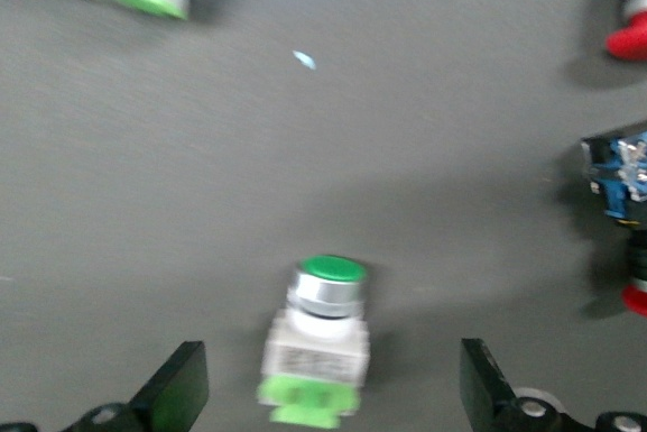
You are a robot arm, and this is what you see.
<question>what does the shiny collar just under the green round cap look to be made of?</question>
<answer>Silver metal, by the look of it</answer>
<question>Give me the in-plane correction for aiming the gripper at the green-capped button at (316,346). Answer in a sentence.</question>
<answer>The gripper is lined up with the green-capped button at (316,346) once it moves 0.7 centimeters left and 0.8 centimeters up.</answer>
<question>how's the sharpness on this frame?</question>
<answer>It's somewhat blurry, with soft edges on the parts.</answer>
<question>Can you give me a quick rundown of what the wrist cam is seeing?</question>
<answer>Two dark gripper fingers come in from the bottom corners over a plain grey surface. Between them is a white and silver part with a green round cap and a bright green base. There are red-ended parts and a blue component cut off at the right edge, plus a bit of something green at the top left.</answer>
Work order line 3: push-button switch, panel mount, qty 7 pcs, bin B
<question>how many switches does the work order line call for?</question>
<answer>7 pcs</answer>
